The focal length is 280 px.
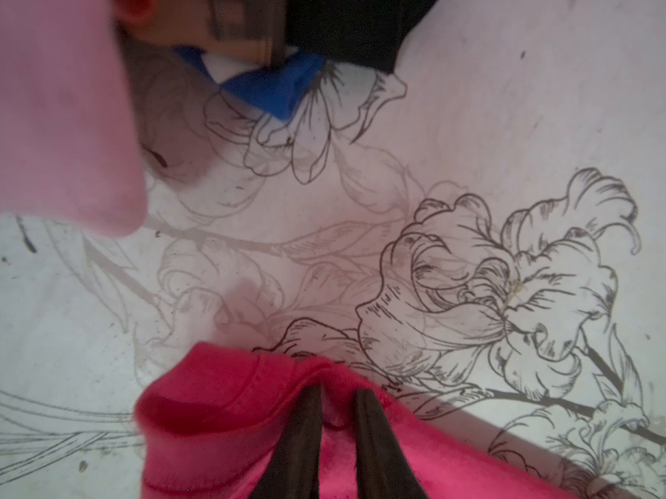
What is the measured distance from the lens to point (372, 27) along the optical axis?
66mm

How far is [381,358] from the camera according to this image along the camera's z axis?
0.098 metres

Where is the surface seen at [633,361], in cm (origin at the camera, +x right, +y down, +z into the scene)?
(11.7, 4.1, 10.6)

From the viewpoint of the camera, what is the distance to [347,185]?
8.7 centimetres

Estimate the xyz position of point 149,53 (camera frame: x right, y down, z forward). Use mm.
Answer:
(-50, -51, 78)

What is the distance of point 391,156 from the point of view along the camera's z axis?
8.7 centimetres

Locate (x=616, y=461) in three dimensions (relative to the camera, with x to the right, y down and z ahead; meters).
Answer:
(0.117, 0.082, 0.113)

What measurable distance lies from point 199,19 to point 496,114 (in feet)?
0.276

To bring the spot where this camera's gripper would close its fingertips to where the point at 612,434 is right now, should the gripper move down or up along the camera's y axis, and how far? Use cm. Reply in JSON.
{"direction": "down", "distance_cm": 2.1}

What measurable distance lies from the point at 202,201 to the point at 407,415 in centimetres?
9.6

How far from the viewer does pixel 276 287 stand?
91mm

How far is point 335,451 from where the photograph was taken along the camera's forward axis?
96mm

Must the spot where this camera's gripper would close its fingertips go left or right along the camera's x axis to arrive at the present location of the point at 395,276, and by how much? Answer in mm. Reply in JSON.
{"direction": "right", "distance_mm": 18}

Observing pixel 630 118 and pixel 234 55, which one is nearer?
pixel 234 55

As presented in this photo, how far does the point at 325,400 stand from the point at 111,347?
7.0 centimetres

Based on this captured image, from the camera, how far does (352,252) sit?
91mm

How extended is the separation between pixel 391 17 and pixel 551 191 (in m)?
0.074

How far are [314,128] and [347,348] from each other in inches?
2.67

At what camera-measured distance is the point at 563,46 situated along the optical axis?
0.276 feet

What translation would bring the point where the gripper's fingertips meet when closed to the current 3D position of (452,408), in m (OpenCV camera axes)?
(0.041, 0.006, 0.007)

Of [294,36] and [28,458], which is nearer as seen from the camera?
[294,36]

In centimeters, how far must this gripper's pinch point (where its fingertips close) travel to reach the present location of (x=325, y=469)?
2.3

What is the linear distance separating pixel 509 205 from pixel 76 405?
0.507 ft

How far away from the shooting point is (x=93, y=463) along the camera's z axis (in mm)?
98

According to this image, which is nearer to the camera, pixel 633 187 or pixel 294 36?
pixel 294 36
